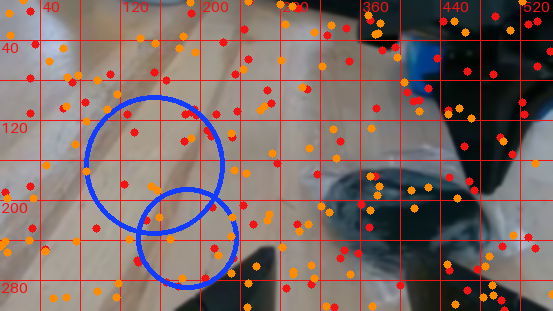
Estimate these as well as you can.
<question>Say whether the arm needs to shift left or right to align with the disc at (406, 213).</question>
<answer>right</answer>
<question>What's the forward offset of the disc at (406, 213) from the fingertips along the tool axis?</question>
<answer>109mm</answer>
